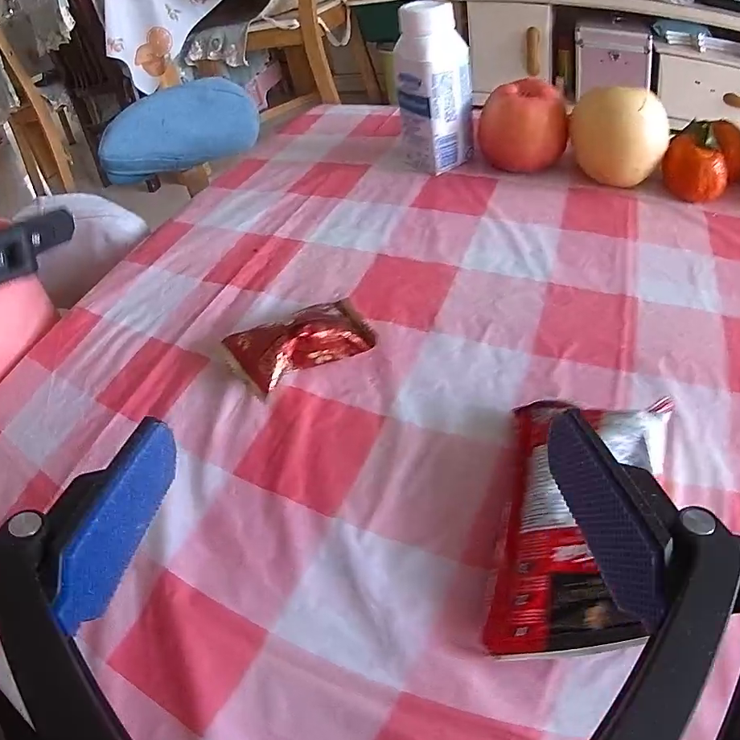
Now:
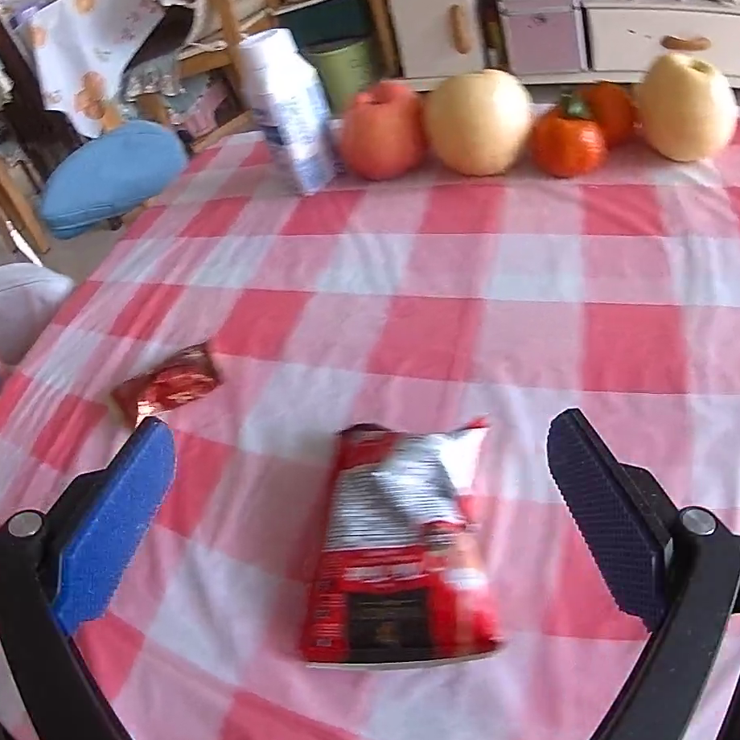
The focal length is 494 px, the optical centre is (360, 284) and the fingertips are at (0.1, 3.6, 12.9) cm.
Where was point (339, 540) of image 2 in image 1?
[542, 518]
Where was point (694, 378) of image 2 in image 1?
out of view
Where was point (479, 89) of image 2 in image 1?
[631, 103]
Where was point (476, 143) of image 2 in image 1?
[622, 153]
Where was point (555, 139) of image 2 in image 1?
[688, 164]
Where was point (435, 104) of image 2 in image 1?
[585, 109]
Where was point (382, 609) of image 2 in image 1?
[589, 589]
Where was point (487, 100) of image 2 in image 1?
[637, 115]
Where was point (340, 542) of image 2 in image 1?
[544, 520]
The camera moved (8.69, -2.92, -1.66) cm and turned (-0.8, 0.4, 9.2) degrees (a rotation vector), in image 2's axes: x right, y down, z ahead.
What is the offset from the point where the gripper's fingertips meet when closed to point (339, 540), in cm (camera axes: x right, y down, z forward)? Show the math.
Match in image 1: (542, 518)
Lens distortion: too large to triangulate
Estimated depth: about 17.5 cm
Right of the camera: about -0.8 cm
Down from the camera: about 10.1 cm
Offset = (right, down, depth) - fingertips = (-0.8, 10.1, 17.5) - (0.1, 3.6, 12.9) = (-0.9, 6.5, 4.6) cm
If I closed now, would that point be between the fingertips? no
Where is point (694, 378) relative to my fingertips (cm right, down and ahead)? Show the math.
Match in image 1: out of view, so can't triangulate
Estimated depth: about 19.4 cm
Right of the camera: about 16.0 cm
Down from the camera: about 4.5 cm
Offset = (right, down, depth) - fingertips = (16.0, 4.5, 19.4) - (0.1, 3.6, 12.9) = (15.9, 0.9, 6.5) cm
If I closed now, would that point be between the fingertips? no
